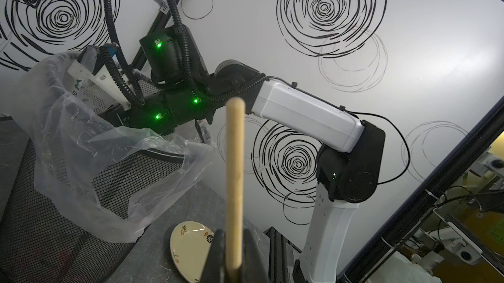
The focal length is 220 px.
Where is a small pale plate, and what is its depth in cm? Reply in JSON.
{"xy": [192, 236], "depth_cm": 53.5}
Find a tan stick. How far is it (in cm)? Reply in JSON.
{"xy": [234, 104], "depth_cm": 6.0}
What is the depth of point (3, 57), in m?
0.460
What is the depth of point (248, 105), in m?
0.319
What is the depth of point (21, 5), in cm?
43.6
